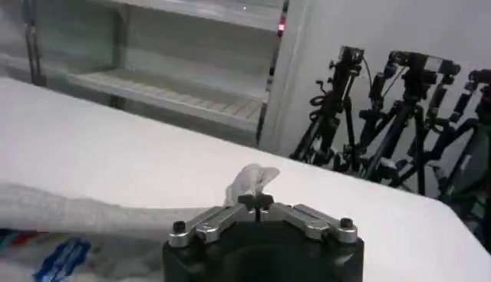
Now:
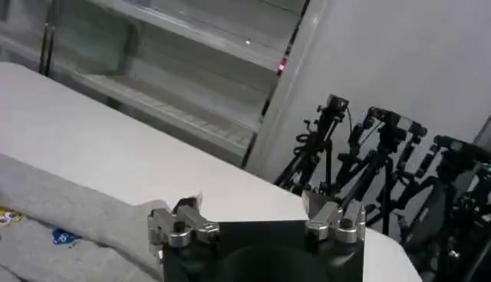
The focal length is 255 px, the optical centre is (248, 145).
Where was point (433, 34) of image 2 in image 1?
out of view
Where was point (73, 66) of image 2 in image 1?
[65, 68]
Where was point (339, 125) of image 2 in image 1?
[356, 79]
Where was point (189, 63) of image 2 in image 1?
[183, 42]
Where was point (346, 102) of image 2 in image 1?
[361, 51]
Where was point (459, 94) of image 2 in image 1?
out of view
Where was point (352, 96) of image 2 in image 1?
[367, 45]
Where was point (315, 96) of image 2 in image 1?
[325, 52]
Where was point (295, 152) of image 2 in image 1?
[311, 117]
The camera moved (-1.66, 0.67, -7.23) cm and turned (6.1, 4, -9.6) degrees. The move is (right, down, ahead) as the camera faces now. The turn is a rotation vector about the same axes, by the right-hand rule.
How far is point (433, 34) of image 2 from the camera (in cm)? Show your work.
Match in image 1: out of view, so can't triangulate
Depth by eye ≈ 128.6 cm
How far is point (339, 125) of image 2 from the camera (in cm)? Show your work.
Match in image 1: (356, 79)
Lens distortion: small
Corrected for the turn = (356, 79) rotated by (-6.1, -4, 9.6) degrees = (341, 125)
Disparity in x = 341 - 339 = 2 px, too small to triangulate
Depth by eye ≈ 144.5 cm
